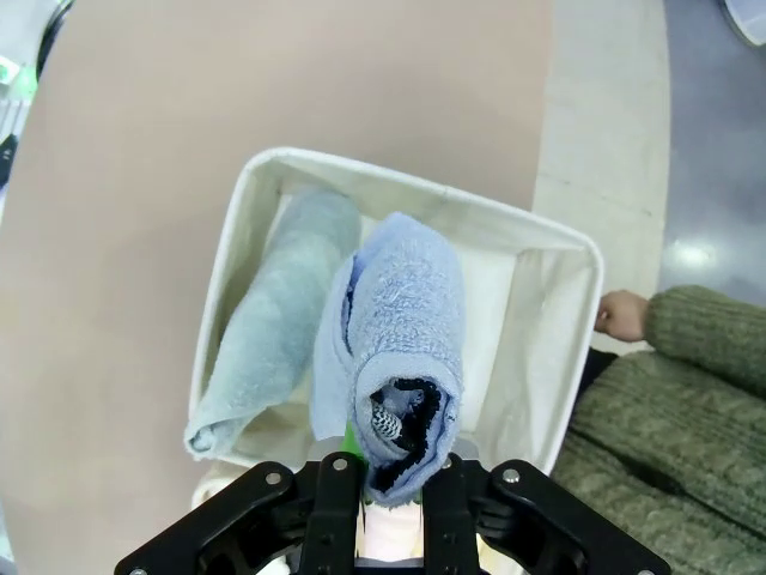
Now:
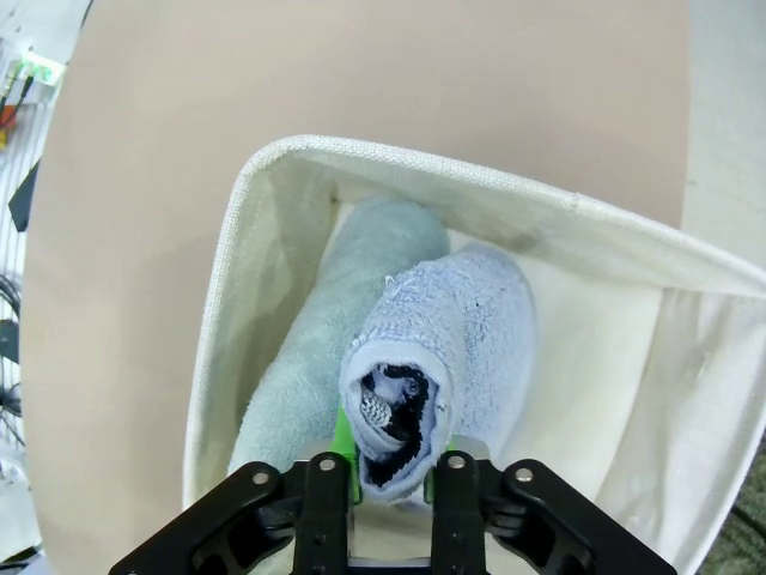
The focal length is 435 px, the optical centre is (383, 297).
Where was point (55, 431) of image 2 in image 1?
[28, 400]
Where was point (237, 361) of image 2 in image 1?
[227, 298]
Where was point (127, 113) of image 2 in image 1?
[102, 116]
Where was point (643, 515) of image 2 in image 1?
[516, 413]
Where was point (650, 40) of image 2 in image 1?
[519, 70]
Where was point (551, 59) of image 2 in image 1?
[438, 88]
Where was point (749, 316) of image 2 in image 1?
[574, 263]
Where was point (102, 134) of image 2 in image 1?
[78, 133]
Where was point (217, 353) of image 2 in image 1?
[221, 289]
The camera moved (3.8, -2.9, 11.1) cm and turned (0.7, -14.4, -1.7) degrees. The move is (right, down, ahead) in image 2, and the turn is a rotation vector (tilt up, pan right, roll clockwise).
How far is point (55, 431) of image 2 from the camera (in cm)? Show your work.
In image 1: (28, 400)
Lens distortion: too large to triangulate
Estimated depth: about 35.3 cm
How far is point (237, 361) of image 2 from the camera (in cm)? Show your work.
In image 1: (227, 298)
Lens distortion: small
With the camera's turn undone = (227, 298) rotated by (-0.7, 14.4, 1.7) degrees = (342, 300)
Parallax in x = 342 - 237 = 105 px
Pixels from centre = 342 - 383 = -41 px
Depth = (focal length * move right - pixels from centre * move ahead) / parallax = (435 * 3.8 - (-41) * 11.1) / 105 = (1653 - (-455.1)) / 105 = 2108.1 / 105 = 20.1 cm
